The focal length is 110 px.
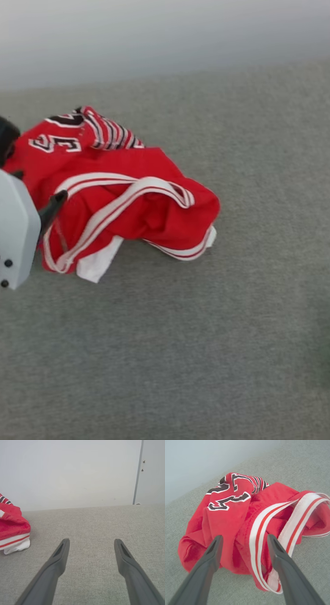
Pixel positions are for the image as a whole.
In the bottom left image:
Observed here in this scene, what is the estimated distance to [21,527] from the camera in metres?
0.235

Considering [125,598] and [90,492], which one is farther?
[90,492]

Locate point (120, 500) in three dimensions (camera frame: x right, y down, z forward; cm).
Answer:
(20.0, -11.3, 59.0)

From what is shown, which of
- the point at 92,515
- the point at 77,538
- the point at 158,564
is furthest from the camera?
the point at 92,515

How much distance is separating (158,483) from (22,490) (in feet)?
2.306

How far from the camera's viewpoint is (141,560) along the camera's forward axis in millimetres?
193

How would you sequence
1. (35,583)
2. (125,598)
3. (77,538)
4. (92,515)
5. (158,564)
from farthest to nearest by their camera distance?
1. (92,515)
2. (77,538)
3. (158,564)
4. (125,598)
5. (35,583)

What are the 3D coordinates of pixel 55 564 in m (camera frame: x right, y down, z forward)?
(-0.018, 0.029, 0.081)

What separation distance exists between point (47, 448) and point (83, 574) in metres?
0.510

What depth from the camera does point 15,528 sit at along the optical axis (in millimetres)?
227

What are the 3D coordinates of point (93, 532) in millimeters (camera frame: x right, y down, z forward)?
(26, 23, 269)

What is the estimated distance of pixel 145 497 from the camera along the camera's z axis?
62.4 centimetres

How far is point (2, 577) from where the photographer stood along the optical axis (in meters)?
0.199

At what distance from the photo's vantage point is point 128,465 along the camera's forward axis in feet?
1.639

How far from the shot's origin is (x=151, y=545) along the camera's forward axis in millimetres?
219

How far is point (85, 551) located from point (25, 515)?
0.908 ft

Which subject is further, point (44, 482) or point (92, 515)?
point (44, 482)

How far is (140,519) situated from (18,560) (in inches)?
11.88

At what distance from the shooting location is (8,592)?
0.580 feet

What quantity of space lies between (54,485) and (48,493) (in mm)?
52

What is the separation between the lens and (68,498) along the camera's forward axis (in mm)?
595

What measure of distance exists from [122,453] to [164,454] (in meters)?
0.212

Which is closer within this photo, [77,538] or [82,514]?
[77,538]
